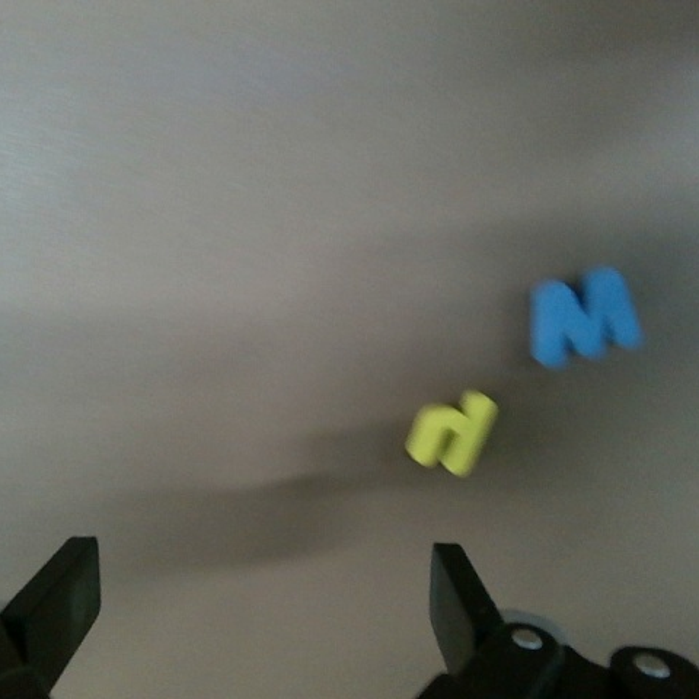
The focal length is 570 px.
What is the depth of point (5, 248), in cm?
20.4
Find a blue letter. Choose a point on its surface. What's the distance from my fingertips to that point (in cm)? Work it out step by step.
Where the fingertips would meet: at (266, 569), depth: about 16.4 cm
Blue letter: at (599, 321), depth: about 21.2 cm
Forward = object depth - fingertip depth = 21.2 - 16.4 = 4.8 cm
Right of the fingertips: about 12.3 cm
Down from the fingertips: about -7.5 cm
Straight-line distance = sqrt(forward^2 + right^2 + down^2) = sqrt(4.8^2 + 12.3^2 + (-7.5)^2) = 15.2 cm
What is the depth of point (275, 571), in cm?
24.1
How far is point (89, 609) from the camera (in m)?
0.144
